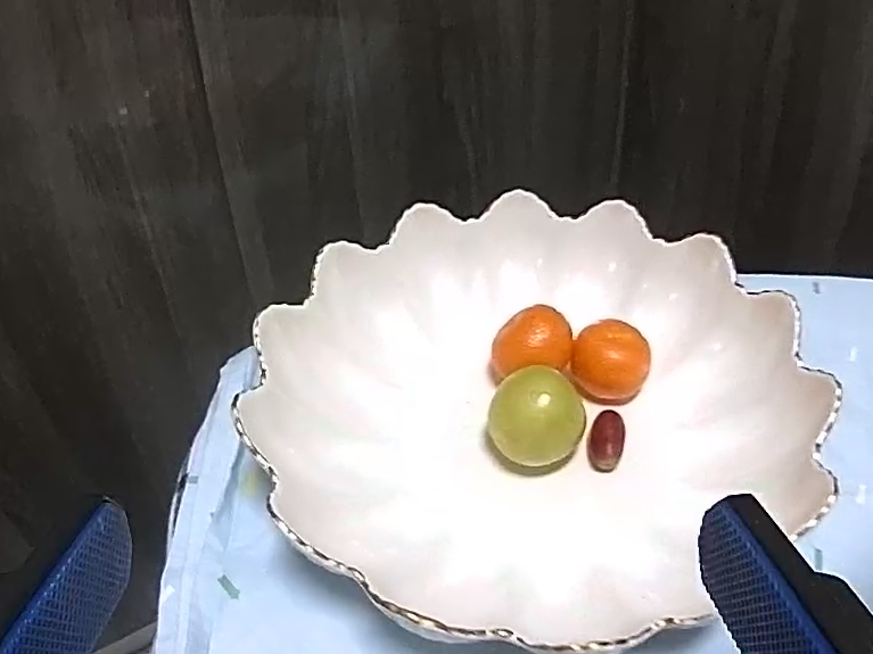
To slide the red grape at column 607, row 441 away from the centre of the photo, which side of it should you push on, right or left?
left

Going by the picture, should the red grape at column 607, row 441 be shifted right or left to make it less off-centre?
left

